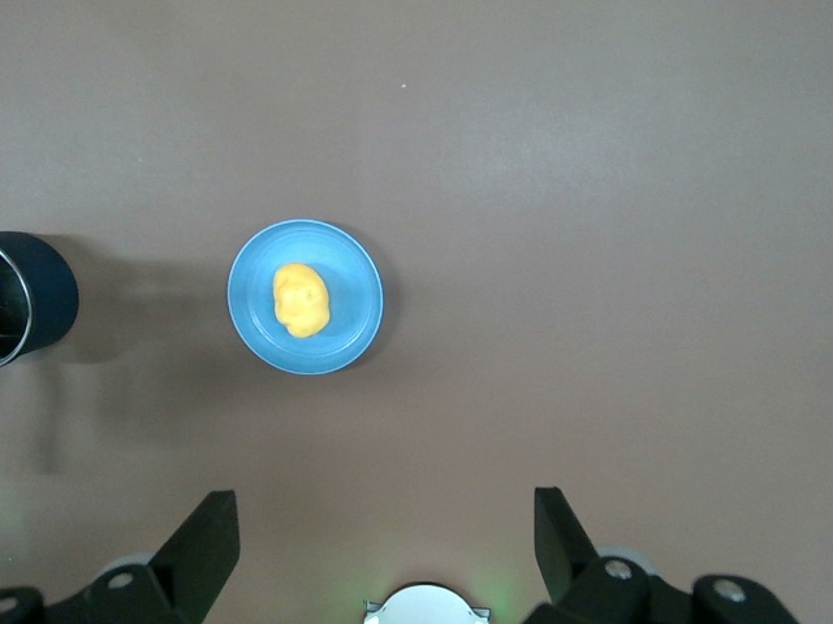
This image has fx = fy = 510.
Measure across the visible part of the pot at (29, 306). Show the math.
True span ~ 14.1 cm
Edge pixels: (39, 238), (39, 349)
Span in the image = 349 - 238 = 111 px
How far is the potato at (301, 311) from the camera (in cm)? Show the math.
True span ~ 8.8 cm
Edge pixels: (301, 264), (301, 337)
Span in the image = 337 - 264 = 73 px
Distance = focal length * true span / span in the image = 510 * 8.8 / 73 = 61.5 cm
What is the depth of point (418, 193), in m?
0.615
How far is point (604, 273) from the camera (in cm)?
62.0
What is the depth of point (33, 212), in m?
0.652
